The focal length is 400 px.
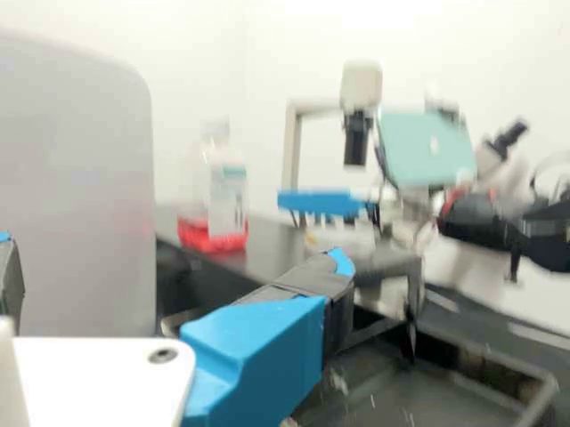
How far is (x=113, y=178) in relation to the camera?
0.447m

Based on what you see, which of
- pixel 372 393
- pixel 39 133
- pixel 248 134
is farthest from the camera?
pixel 248 134

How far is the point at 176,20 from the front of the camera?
1.079 metres

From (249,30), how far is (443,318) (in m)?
0.960

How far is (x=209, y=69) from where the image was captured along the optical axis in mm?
1164

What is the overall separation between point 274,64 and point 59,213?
860 mm

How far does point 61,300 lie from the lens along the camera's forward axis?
41.4 cm

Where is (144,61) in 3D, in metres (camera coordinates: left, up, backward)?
(0.357, 0.397, -1.041)

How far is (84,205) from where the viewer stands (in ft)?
1.384

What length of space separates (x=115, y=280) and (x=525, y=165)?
2.183ft

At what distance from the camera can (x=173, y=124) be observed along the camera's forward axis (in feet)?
3.668

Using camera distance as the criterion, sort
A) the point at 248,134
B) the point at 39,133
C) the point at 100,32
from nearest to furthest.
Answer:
1. the point at 39,133
2. the point at 100,32
3. the point at 248,134

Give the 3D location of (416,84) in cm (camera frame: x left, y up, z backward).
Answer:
(-27.3, 26.9, -82.3)

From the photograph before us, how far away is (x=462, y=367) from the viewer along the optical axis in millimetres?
500

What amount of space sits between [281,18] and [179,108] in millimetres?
372

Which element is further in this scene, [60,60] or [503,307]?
[503,307]

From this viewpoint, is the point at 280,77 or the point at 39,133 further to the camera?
the point at 280,77

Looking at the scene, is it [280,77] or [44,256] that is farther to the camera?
[280,77]

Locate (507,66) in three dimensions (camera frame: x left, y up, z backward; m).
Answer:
(-0.389, 0.259, -0.702)

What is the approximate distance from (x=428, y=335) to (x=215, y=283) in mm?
429

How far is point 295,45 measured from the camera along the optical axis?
1062 millimetres

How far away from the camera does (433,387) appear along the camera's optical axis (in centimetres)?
48.2

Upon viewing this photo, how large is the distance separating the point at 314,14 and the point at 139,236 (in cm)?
78.5
